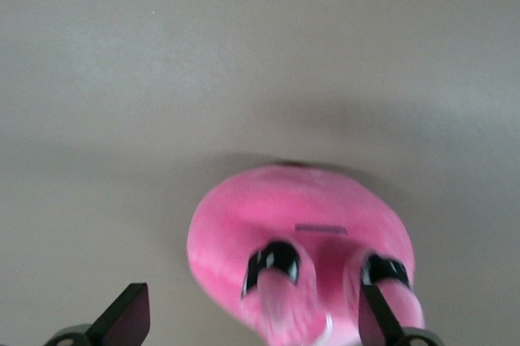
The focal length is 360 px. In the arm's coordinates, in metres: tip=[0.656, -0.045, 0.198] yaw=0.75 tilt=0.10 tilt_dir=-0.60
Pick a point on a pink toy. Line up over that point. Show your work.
Pink toy: pixel (301, 259)
Going straight down, the gripper lands at: (256, 264)
Error right in the picture: about 0.026 m
Error up in the picture: about 0.002 m
Picture right, in the arm's axes = (cos(yaw), sin(yaw)) = (cos(0.75), sin(0.75)) = (0.732, 0.682)
Picture up, in the arm's axes = (-sin(yaw), cos(yaw)) = (-0.682, 0.732)
Move = error right * picture right + error up * picture up = 0.026 * (0.732, 0.682) + 0.002 * (-0.682, 0.732) = (0.018, 0.019) m
New position = tip + move = (0.656, -0.045) + (0.018, 0.019) = (0.674, -0.026) m
Length of the move = sqrt(0.018^2 + 0.019^2) = 0.026 m
Lined up to begin with (within 0.02 m)? 0.026 >= 0.02, so no
